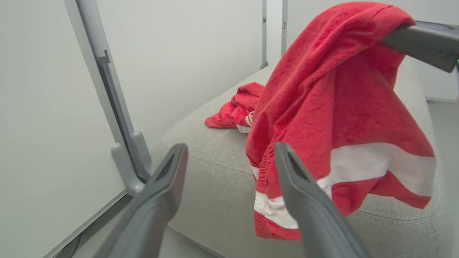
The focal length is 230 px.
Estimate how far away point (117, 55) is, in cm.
65.8
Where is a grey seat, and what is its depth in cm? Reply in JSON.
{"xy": [404, 232], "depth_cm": 29.0}
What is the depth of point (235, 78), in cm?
127.6
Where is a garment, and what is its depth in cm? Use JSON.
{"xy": [330, 110], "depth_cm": 18.6}
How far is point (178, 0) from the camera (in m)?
0.809
